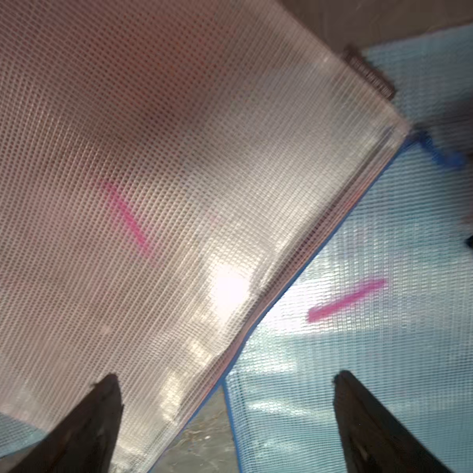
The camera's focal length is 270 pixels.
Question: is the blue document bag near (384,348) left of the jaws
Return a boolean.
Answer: False

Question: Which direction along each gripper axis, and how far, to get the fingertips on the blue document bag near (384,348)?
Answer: Right 120mm, down 77mm, forward 82mm

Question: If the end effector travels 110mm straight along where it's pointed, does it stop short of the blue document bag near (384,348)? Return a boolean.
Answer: False

